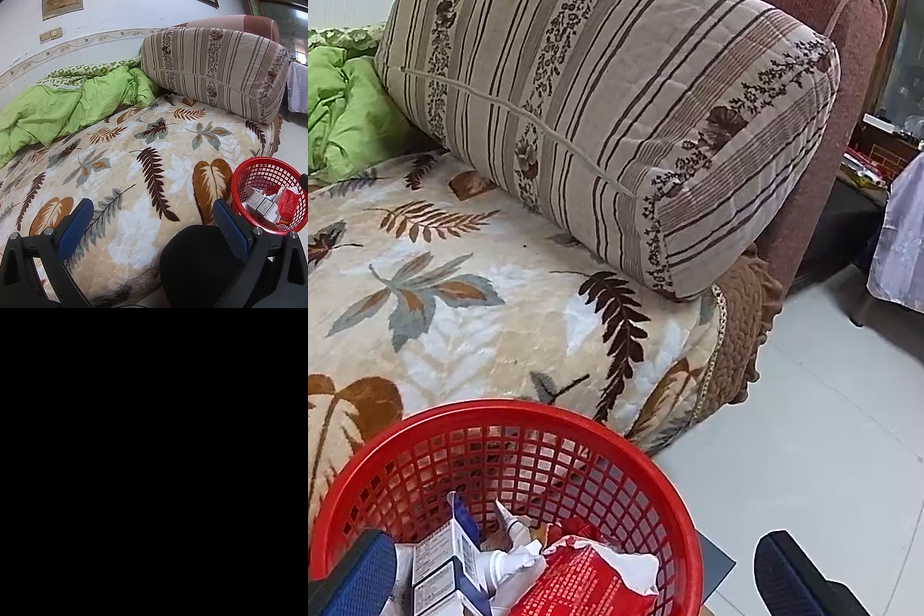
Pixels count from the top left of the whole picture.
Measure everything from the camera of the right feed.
How far off is the spot at pixel 429,614 from whoever took this picture? Use millimetres. Number only.

163

What distance is the glossy white tiled floor at 843,484 from the camera at? Use millimetres. Number only.

895

What's the 3D distance the spot at pixel 872,186 to the glossy white tiled floor at 843,484? Use millimetres. Number only.

1543

The spot at pixel 915,135 further away than the spot at pixel 872,186?

Yes.

the spot at pixel 709,452 or the spot at pixel 822,350 nearer to camera

spot at pixel 709,452

In three-dimensional space, how far apart are the spot at pixel 720,508 and the spot at pixel 709,452? Use millimetres. Number only.

142

